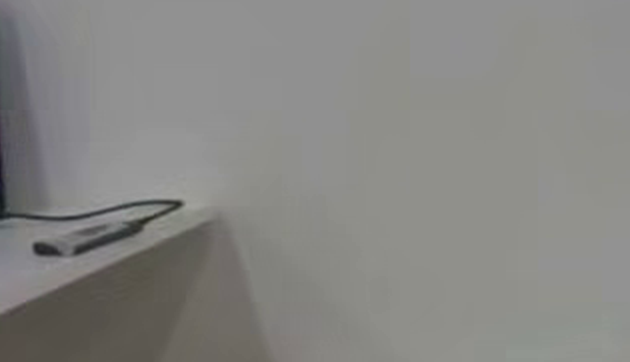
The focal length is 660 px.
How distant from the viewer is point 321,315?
28.34 inches

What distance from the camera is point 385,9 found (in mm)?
659

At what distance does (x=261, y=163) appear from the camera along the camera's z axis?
71.8cm

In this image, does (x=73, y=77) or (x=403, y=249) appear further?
(x=73, y=77)

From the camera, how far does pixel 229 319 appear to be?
2.475ft

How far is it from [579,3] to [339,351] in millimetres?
435

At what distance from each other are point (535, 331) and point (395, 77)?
297 millimetres

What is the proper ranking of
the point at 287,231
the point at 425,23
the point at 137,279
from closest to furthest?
the point at 425,23, the point at 287,231, the point at 137,279

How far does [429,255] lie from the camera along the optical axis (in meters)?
0.674

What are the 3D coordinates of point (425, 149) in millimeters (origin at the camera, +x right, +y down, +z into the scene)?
(113, -32, 663)

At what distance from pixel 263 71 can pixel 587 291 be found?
15.81 inches

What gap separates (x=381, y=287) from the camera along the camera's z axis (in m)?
0.695

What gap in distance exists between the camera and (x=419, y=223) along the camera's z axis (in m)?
0.674

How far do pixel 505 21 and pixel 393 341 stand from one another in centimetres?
34.9

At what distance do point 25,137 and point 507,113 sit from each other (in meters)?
0.536

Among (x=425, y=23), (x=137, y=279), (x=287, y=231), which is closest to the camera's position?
(x=425, y=23)

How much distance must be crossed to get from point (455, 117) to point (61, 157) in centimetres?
44.4

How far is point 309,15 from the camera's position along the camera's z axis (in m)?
0.683

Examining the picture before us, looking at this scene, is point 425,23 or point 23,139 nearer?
point 425,23

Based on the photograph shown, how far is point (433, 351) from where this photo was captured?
68.6cm

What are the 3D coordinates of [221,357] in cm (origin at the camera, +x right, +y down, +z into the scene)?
(-10.5, 20.2, 76.5)

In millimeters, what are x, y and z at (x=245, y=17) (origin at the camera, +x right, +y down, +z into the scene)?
(-68, -166, 703)
